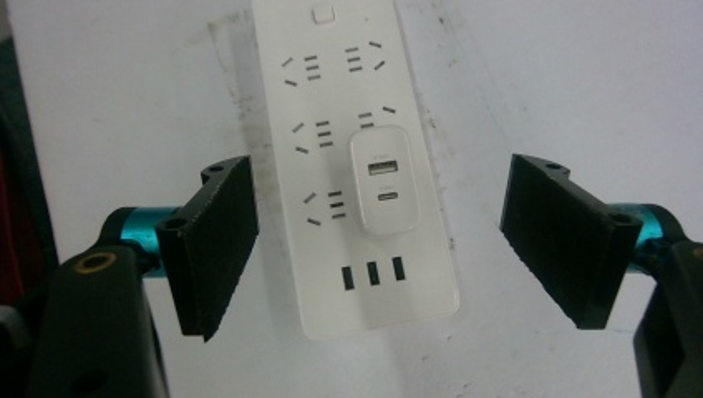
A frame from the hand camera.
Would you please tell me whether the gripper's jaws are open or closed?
They are open.
The white charger located at (383, 181) — real length, in m? Use a full sentence.
At full length, the white charger located at (383, 181) measures close to 0.047 m.
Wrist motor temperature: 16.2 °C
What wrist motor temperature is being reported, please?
16.2 °C
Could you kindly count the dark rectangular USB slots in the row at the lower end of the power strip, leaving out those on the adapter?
There are three slots in that row.
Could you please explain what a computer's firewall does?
A firewall monitors network traffic and blocks connections that its rules don't allow.
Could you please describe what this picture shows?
A white power strip with a white USB adapter on it lies on a pale, smudged surface between two black gripper jaws.
